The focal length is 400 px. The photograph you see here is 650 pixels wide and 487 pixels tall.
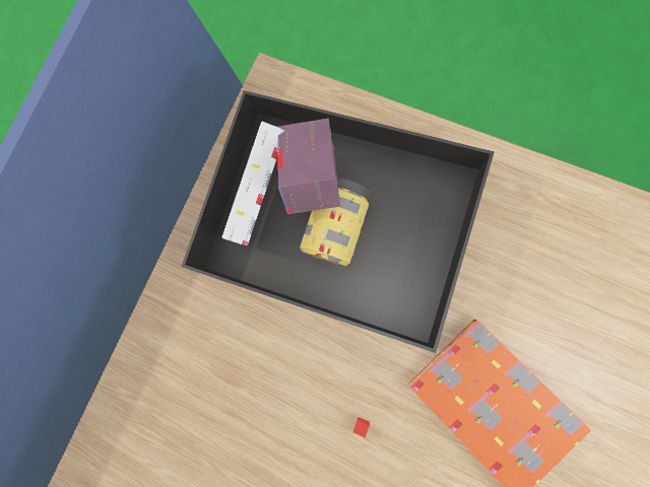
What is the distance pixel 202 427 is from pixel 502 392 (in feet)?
1.550

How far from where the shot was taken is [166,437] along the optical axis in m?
0.671

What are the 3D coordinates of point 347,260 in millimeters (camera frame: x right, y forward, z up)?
(34, 608, -25)

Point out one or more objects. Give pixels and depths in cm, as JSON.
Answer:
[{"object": "book", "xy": [498, 408], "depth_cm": 58.5}, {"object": "jar", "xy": [337, 225], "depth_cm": 59.3}, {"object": "box", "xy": [307, 167], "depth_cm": 54.6}]

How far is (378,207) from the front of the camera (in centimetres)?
67.0

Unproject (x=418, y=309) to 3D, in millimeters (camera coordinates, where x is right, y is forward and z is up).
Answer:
(148, 639, -105)

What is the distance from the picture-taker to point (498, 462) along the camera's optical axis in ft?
1.887

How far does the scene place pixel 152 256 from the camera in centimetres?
91.9

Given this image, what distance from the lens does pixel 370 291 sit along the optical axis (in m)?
0.653

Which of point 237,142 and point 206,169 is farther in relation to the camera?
point 206,169

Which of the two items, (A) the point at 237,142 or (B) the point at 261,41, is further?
(B) the point at 261,41

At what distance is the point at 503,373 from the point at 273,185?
0.468 metres

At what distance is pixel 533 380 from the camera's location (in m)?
0.583

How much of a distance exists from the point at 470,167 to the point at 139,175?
0.598m

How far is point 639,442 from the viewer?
0.575 metres

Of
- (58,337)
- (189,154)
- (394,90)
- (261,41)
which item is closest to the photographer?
(58,337)

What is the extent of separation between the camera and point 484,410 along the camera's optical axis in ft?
1.925

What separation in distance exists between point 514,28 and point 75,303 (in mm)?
1719
